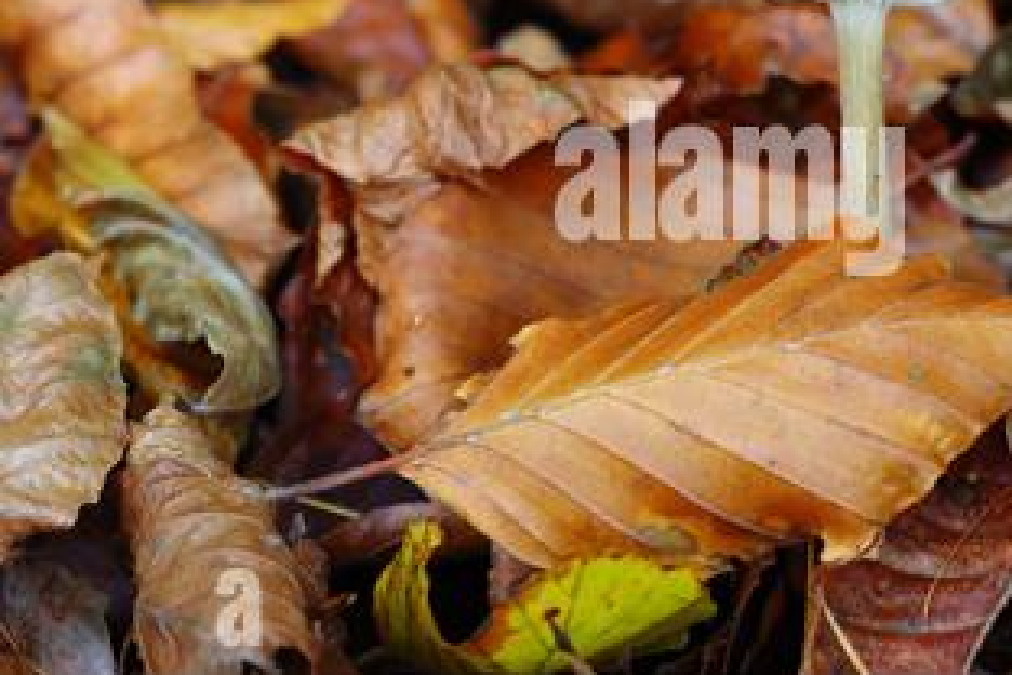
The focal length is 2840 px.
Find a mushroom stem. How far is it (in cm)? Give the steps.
Position in the image: (861, 108)
Opposite edges: (857, 4), (864, 228)
Span in the image = √((864 − 857)² + (228 − 4)²) = 224 px
True span ≈ 2.7 cm
Distance = focal length × true span ÷ span in the image = 2840 × 2.7 ÷ 224 = 34.2 cm
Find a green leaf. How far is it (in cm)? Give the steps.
Position in the image: (540, 614)
Opposite edges: (377, 618), (711, 611)
Span in the image = √((711 − 377)² + (618 − 611)²) = 334 px
True span ≈ 3.6 cm
Distance = focal length × true span ÷ span in the image = 2840 × 3.6 ÷ 334 = 30.6 cm
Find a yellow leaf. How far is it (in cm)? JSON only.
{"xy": [741, 413], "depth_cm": 31.1}
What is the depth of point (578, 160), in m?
0.360
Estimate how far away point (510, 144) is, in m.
0.350
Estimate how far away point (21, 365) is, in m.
0.324
